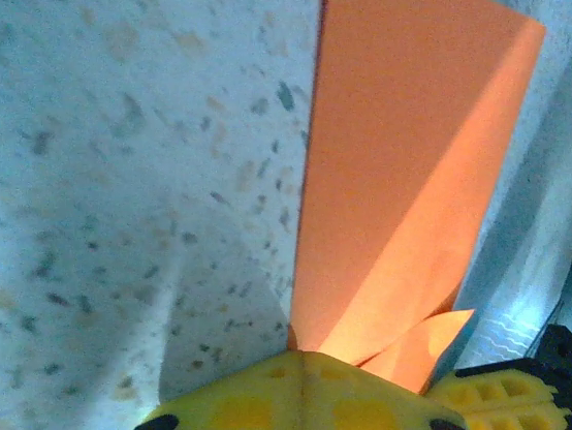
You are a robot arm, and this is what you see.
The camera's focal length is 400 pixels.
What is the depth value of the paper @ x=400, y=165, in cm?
~10.2 centimetres
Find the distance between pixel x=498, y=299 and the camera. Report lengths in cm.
~24.2 centimetres
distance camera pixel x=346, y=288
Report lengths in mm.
~100 millimetres
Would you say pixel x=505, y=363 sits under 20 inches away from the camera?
yes
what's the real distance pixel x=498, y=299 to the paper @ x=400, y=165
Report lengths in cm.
~18.5 centimetres
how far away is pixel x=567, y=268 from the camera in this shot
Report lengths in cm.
~50.2 centimetres
